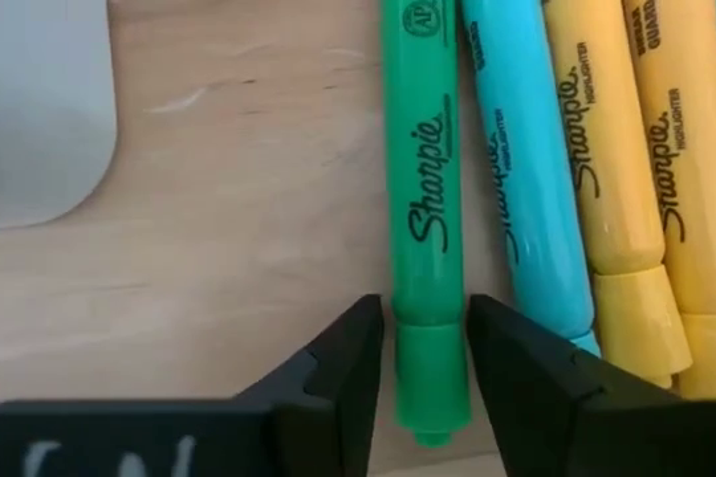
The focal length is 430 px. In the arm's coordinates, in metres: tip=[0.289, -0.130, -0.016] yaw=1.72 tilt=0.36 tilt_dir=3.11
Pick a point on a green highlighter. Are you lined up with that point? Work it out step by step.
Green highlighter: pixel (423, 199)
Spot straight below the gripper: (429, 317)
Offset right in the picture ≈ -0.003 m
Offset up in the picture ≈ 0.029 m
Picture right, in the arm's axes = (cos(yaw), sin(yaw)) = (cos(1.72), sin(1.72)) = (-0.149, 0.989)
Picture up, in the arm's axes = (-sin(yaw), cos(yaw)) = (-0.989, -0.149)
Move = offset right × picture right + offset up × picture up = -0.003 × (-0.149, 0.989) + 0.029 × (-0.989, -0.149) = (-0.028, -0.007) m
Goal = tip + move = (0.289, -0.130) + (-0.028, -0.007) = (0.261, -0.137) m
Length of the move = √((-0.028)² + (-0.007)²) = 0.029 m
Lined up (within 0.02 m)? 0.029 ≥ 0.02, so no
